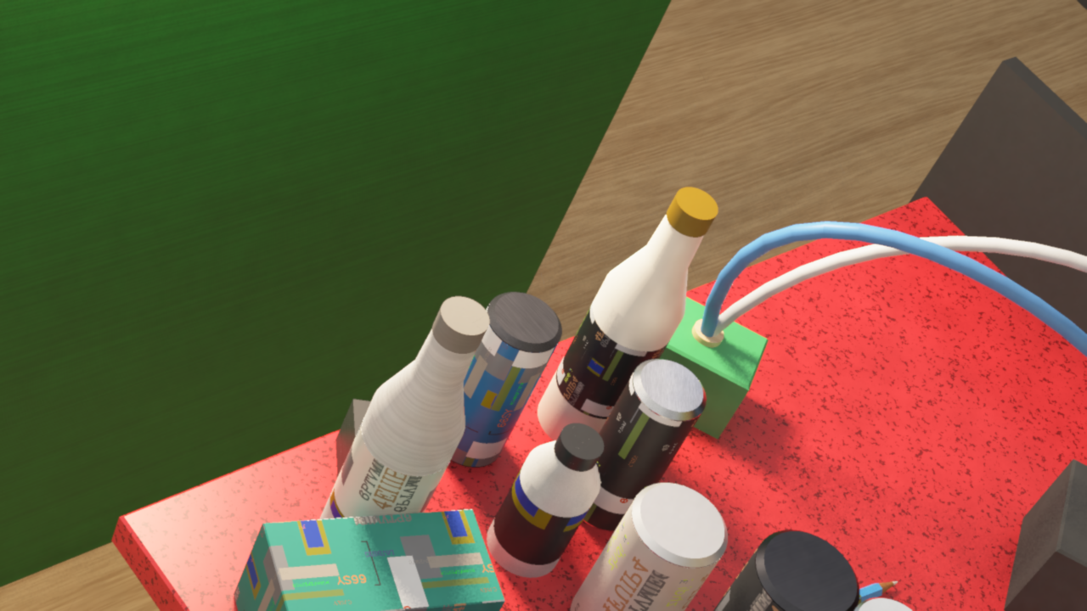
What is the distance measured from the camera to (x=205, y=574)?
1252 mm

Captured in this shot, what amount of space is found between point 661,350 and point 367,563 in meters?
0.28

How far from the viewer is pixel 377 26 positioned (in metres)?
1.69

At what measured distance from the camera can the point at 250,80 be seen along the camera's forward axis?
1.63m

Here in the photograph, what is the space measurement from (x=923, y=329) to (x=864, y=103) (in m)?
1.52

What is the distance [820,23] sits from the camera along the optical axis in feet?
10.65

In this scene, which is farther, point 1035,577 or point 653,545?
point 1035,577

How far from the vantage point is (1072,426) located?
1.65 m

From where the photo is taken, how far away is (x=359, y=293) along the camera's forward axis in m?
2.03

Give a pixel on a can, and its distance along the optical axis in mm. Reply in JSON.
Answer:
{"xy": [504, 373], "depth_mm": 1315}

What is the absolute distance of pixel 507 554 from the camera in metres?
1.33

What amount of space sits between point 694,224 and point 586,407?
180mm

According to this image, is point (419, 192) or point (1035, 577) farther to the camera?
point (419, 192)

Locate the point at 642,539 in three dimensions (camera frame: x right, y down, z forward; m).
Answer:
(0.062, 0.147, 1.238)

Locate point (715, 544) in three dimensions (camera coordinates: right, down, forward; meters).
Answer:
(0.109, 0.151, 1.251)

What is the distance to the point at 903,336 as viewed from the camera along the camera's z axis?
165.1 cm

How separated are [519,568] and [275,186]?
0.57 metres

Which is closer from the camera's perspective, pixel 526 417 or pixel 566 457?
pixel 566 457
